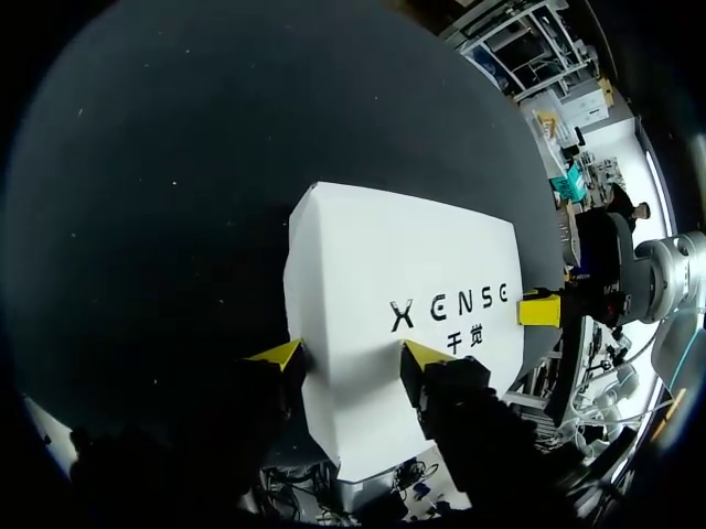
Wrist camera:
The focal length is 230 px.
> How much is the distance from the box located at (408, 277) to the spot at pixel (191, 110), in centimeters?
17.8cm.
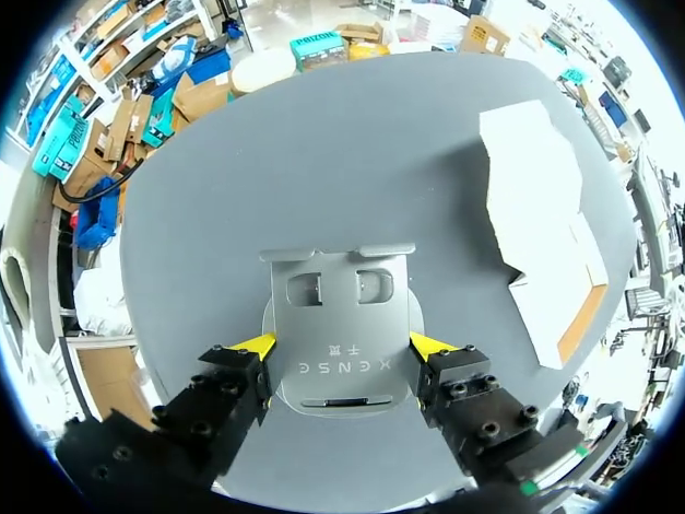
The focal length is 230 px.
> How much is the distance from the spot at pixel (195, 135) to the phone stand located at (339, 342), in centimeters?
38.8cm.
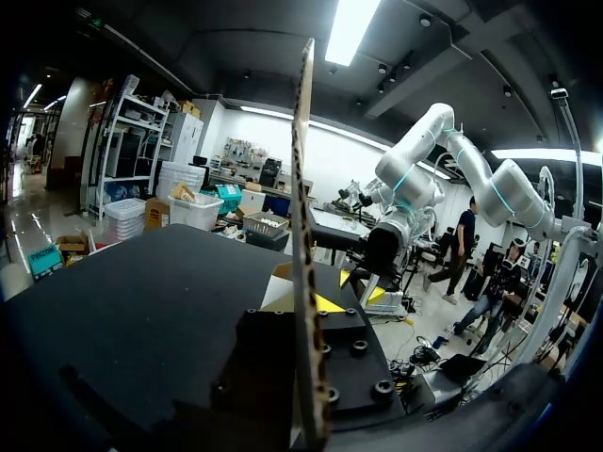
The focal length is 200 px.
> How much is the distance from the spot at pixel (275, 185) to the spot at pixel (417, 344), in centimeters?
421.0cm.
